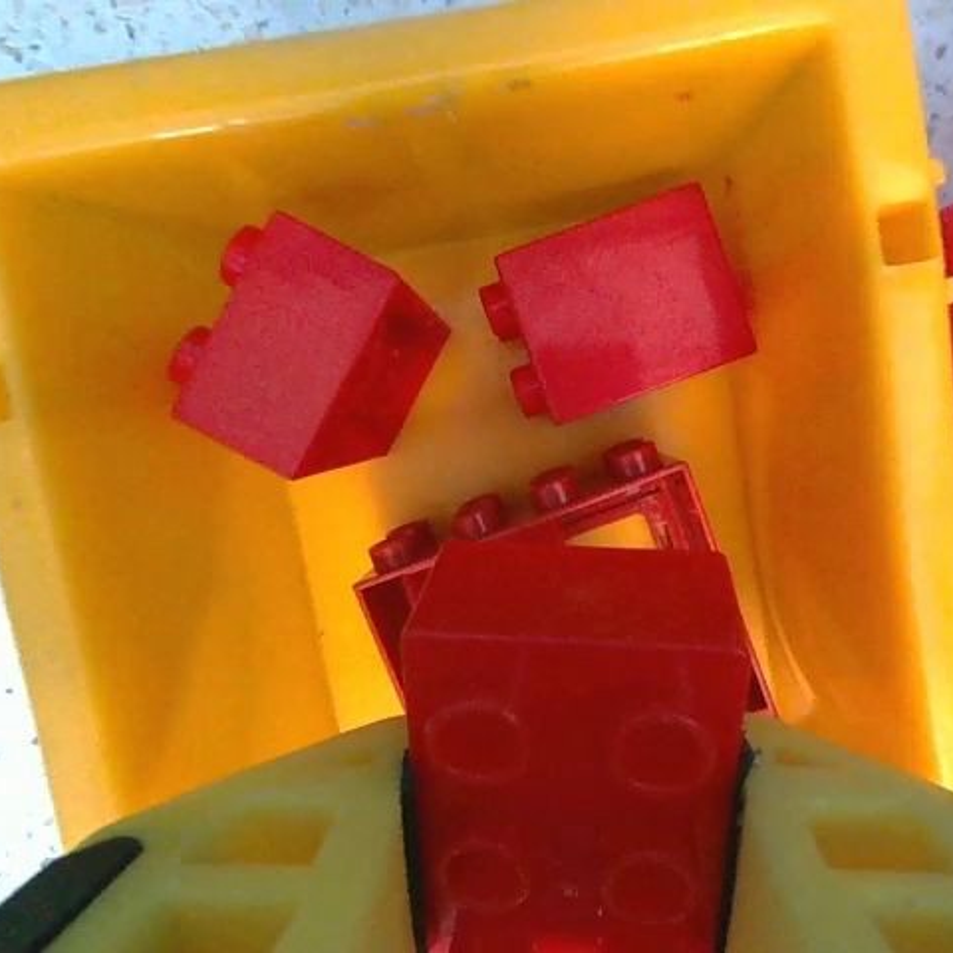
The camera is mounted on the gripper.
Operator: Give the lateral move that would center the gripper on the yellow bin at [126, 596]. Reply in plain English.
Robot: 6.0 cm to the left, roughly.
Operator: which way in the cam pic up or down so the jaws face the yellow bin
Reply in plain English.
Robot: That's a move up.
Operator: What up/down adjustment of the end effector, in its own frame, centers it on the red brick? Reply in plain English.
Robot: Moving 2.0 cm up aligns it.
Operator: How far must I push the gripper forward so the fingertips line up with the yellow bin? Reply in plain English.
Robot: Something like 1.5 cm.
